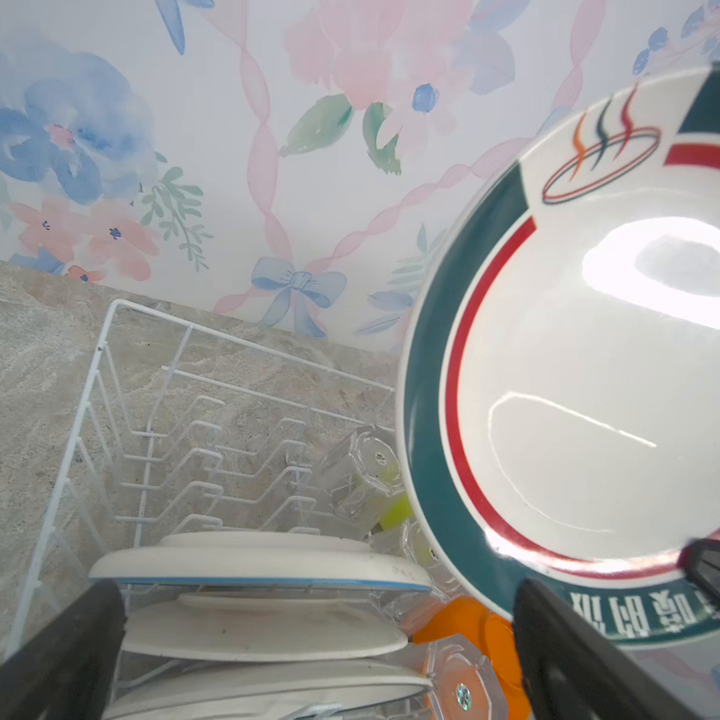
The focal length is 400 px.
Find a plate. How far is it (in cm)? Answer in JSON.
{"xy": [650, 391], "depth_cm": 16.4}
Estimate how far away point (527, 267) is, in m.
0.15
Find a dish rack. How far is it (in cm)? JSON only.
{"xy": [210, 418], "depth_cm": 44.2}
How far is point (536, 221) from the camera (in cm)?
14.1
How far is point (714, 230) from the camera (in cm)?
14.6
